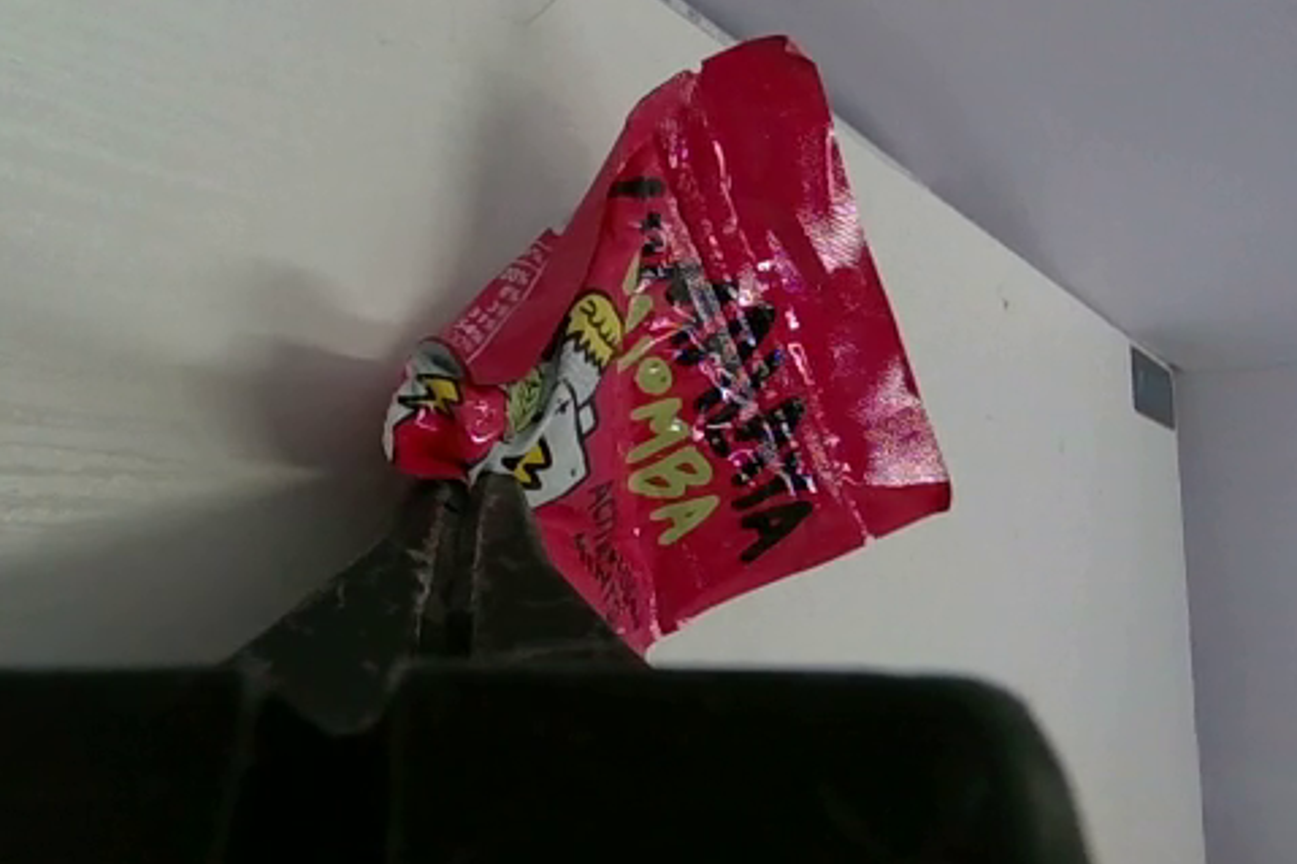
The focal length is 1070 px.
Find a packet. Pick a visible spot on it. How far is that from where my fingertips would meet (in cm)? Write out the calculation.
Where the fingertips would meet: pixel (472, 495), depth ≈ 14.9 cm
Packet: pixel (683, 372), depth ≈ 15.3 cm
Ahead = object depth - fingertip depth = 15.3 - 14.9 = 0.4 cm
Right of the fingertips ≈ 3.0 cm
Down from the fingertips ≈ -1.7 cm
Distance = √(ahead² + right² + down²) = √(0.4² + 3.0² + (-1.7)²) = 3.5 cm
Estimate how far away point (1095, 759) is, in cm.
42.1
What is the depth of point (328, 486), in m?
0.142
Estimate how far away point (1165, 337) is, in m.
0.548
